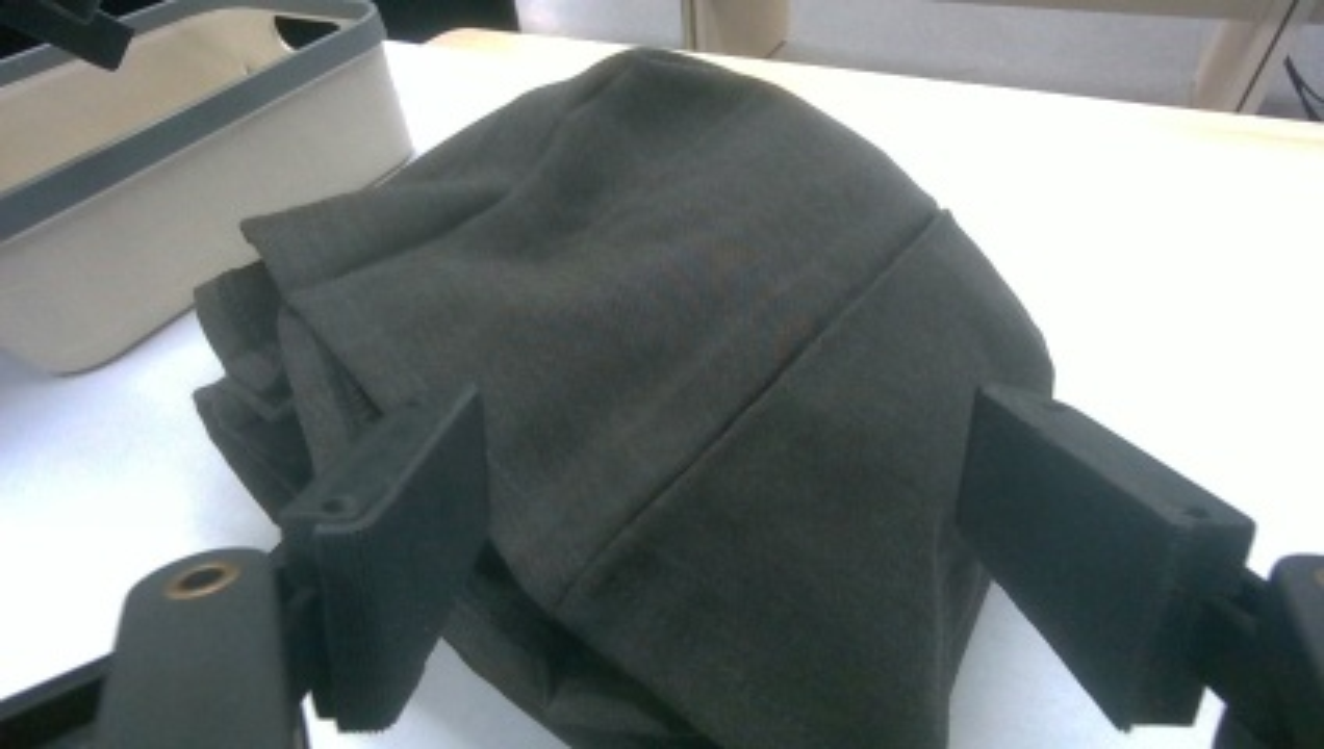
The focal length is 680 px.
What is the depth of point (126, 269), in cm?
32.0
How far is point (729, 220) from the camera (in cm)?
18.3
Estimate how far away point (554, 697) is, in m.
0.142
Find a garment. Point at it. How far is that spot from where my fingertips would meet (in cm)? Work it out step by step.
Where the fingertips would meet: pixel (714, 427), depth ≈ 11.2 cm
Garment: pixel (660, 260), depth ≈ 17.5 cm
Forward = object depth − fingertip depth = 17.5 − 11.2 = 6.3 cm
Right of the fingertips ≈ -0.9 cm
Down from the fingertips ≈ -3.8 cm
Straight-line distance = √(forward² + right² + down²) = √(6.3² + (-0.9)² + (-3.8)²) = 7.4 cm
